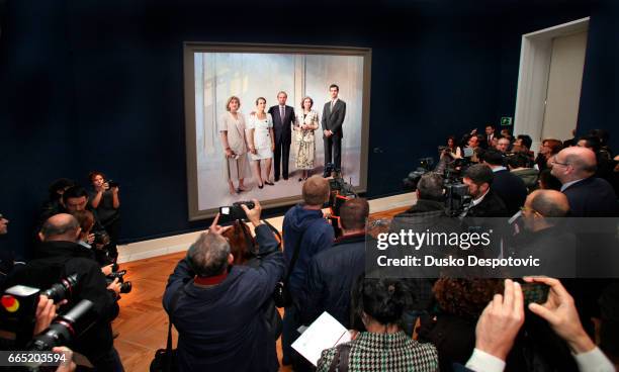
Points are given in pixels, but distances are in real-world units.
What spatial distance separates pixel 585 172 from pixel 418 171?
160cm

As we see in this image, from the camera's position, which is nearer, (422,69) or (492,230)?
(492,230)

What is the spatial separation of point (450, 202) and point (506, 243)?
19.8 inches

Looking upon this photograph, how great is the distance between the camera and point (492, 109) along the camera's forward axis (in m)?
8.66

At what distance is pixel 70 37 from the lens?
190 inches

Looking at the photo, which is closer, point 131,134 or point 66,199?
point 66,199

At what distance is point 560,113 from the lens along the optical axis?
314 inches

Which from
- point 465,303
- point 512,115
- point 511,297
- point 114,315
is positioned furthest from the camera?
point 512,115

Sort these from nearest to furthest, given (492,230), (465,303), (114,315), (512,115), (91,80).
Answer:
1. (465,303)
2. (114,315)
3. (492,230)
4. (91,80)
5. (512,115)

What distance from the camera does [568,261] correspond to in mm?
2346

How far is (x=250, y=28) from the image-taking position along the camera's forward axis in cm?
591

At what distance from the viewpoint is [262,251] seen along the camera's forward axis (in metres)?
2.37

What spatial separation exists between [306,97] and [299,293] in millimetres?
4302

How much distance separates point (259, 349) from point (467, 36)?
24.9 feet

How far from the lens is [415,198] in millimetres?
8242

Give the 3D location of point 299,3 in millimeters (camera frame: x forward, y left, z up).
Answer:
(6238, 136, 2586)

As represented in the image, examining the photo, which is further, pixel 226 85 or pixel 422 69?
pixel 422 69

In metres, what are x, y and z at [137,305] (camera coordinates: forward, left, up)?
(4.46, 1.75, -1.21)

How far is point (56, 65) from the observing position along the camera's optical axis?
4.58 m

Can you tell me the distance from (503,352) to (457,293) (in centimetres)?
47

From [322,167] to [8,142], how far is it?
14.0 feet

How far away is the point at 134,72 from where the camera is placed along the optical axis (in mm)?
5246

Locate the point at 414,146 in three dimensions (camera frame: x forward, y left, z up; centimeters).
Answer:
(796, -189, 72)
